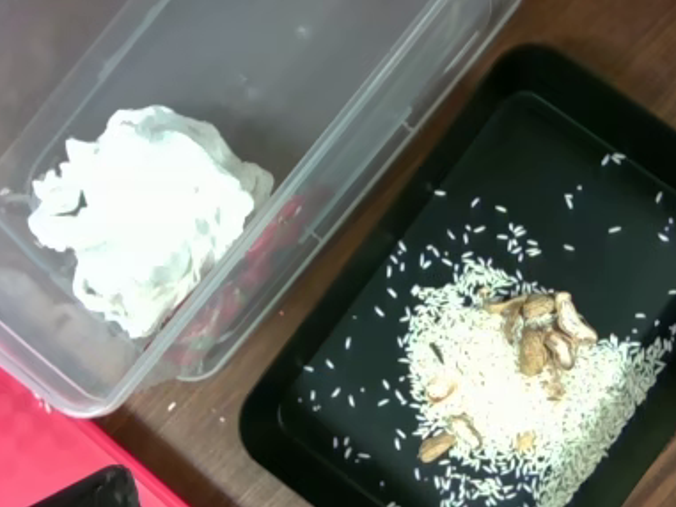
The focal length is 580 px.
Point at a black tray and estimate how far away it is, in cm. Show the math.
Position in the image: (547, 119)
Endpoints: (376, 230), (664, 443)
Span in the image = √((664 − 376)² + (443 − 230)²) = 358 px
Actual span ≈ 19.5 cm
Depth = focal length × actual span ÷ span in the image = 580 × 19.5 ÷ 358 = 31.6 cm
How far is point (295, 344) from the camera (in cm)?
32.2
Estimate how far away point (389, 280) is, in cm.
33.7
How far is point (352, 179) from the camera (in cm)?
33.2
